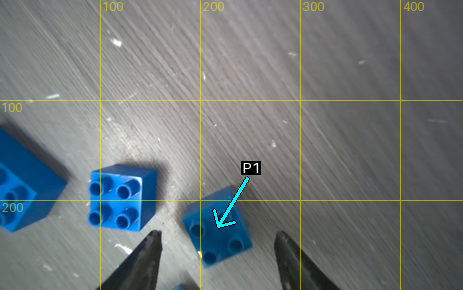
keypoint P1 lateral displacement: left: 5 millimetres
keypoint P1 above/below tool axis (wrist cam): up: 11 millimetres
